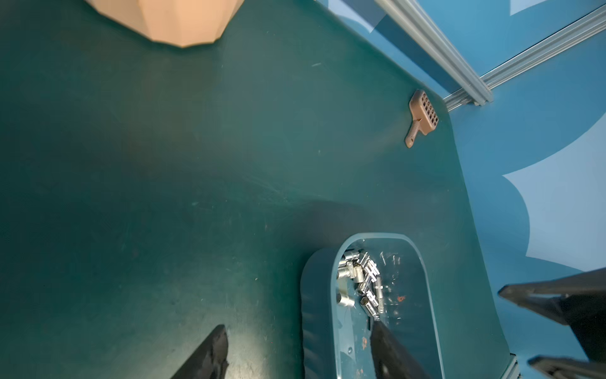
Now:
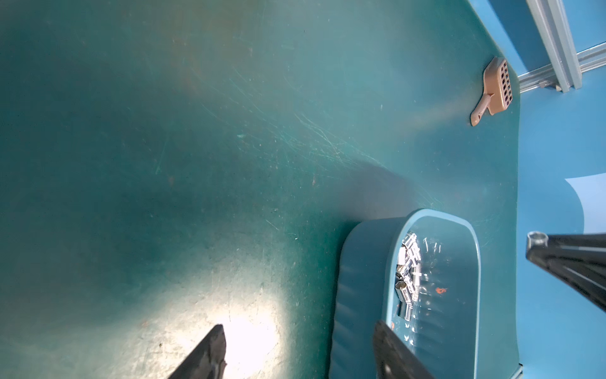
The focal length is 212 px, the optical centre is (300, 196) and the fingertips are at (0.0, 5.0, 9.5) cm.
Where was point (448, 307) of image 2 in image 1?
[409, 313]
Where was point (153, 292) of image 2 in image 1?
[126, 354]
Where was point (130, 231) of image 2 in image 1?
[102, 303]
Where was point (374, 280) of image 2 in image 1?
[324, 305]
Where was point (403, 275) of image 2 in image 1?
[365, 291]
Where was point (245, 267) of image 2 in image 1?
[211, 314]
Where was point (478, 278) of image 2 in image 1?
[427, 281]
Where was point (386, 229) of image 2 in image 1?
[328, 256]
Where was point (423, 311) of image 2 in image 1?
[393, 321]
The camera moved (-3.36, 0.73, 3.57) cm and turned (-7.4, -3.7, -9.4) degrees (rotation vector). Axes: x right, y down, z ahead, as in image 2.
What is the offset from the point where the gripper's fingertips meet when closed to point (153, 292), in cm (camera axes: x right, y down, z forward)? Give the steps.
In image 1: (126, 354)
Lens distortion: small
With the camera's turn undone = (126, 354) rotated by (7.4, 3.7, 9.4) degrees = (141, 284)
Parallax in x = 141 - 153 = -12 px
Pixels from centre = 141 - 300 = -159 px
Depth = (focal length × move right - pixels from centre × move ahead) / parallax = (212 × (-3.36) - (-159) × 3.57) / (-12) = (-712.32 - (-567.63)) / (-12) = -144.69 / (-12) = 12.1 cm
Right of the camera ≈ -8.4 cm
Down from the camera ≈ 5.1 cm
From the fingertips = (right, down, depth) - fingertips = (-8.4, 5.1, 12.1) - (0.0, 5.0, 9.5) = (-8.4, 0.1, 2.6) cm
Between the fingers? no
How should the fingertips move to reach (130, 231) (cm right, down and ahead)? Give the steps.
In image 1: (102, 303)
Lens distortion: small
With the camera's turn undone = (102, 303) rotated by (7.4, 3.7, 9.4) degrees = (123, 237)
Parallax in x = 123 - 130 = -7 px, too small to triangulate
Depth by eye ≈ 11.4 cm
Right of the camera ≈ -9.1 cm
Down from the camera ≈ 1.7 cm
From the fingertips = (right, down, depth) - fingertips = (-9.1, 1.7, 11.4) - (0.0, 5.0, 9.5) = (-9.1, -3.3, 1.9) cm
Between the fingers? no
